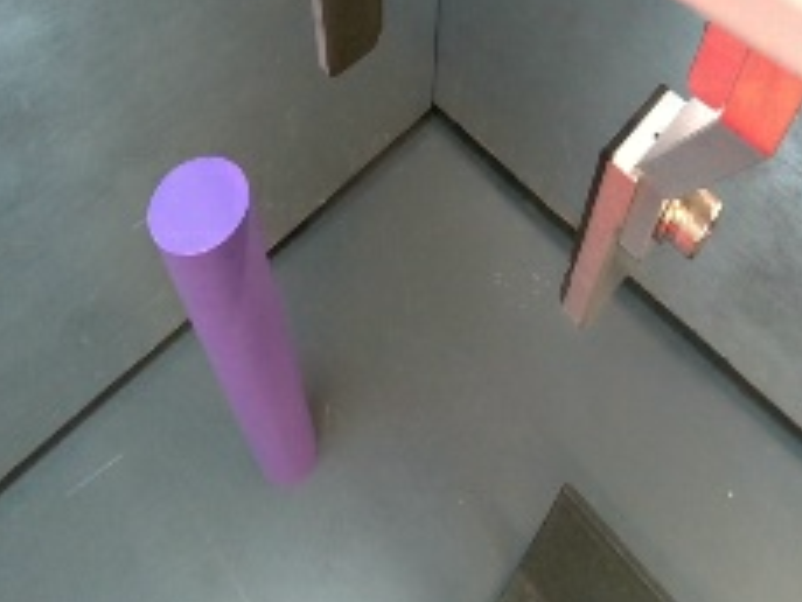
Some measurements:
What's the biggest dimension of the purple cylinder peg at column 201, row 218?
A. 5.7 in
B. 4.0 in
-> A
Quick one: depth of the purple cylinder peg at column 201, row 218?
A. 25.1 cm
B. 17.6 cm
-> B
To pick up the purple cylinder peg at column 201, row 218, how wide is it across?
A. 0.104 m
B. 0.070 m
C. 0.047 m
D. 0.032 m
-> D
